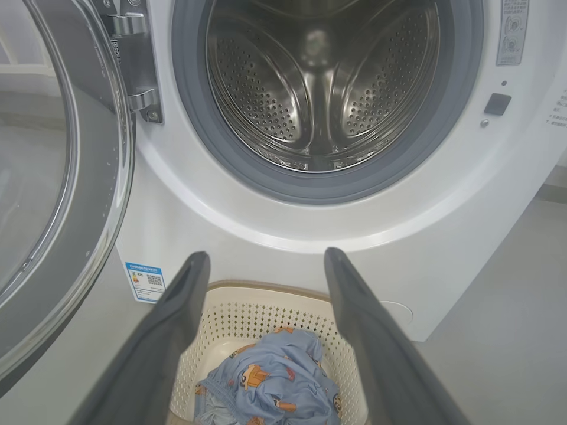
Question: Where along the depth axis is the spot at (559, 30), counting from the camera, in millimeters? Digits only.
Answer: 256

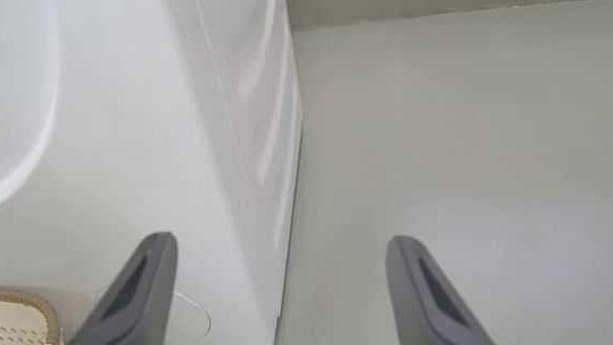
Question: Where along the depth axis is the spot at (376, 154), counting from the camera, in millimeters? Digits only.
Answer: 744

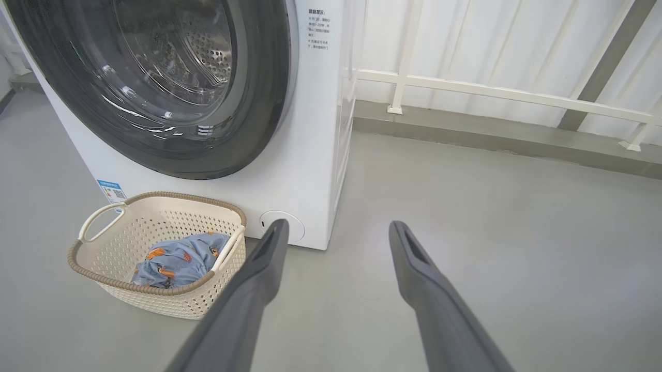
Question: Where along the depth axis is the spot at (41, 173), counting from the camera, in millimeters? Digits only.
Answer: 803

